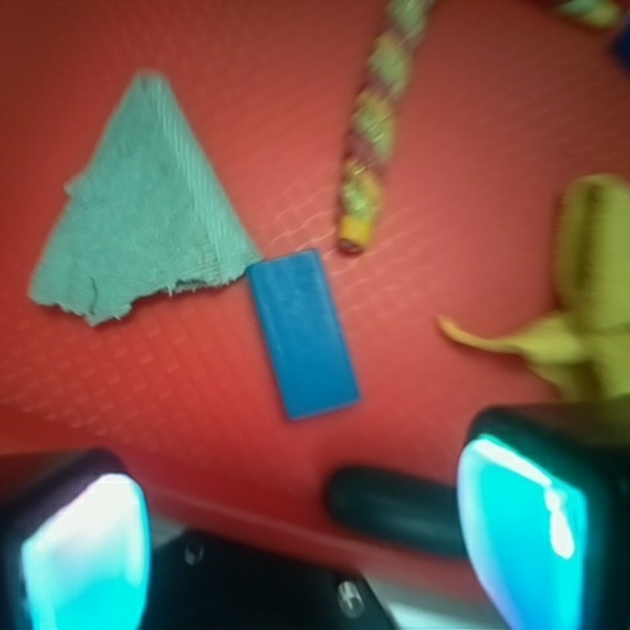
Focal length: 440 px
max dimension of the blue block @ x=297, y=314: 6 centimeters.
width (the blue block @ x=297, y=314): 3 centimeters.
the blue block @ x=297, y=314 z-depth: 16 centimeters.
